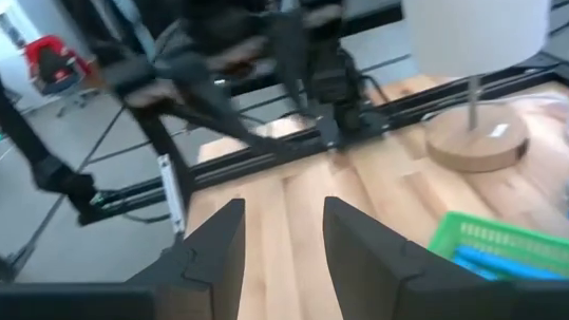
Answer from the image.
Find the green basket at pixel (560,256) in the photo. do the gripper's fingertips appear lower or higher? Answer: higher
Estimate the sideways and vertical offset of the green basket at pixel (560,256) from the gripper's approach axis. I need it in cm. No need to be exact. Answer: right: 30 centimetres / down: 17 centimetres
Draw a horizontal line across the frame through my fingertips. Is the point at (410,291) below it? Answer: yes
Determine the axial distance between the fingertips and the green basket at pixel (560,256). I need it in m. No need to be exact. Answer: 0.19 metres
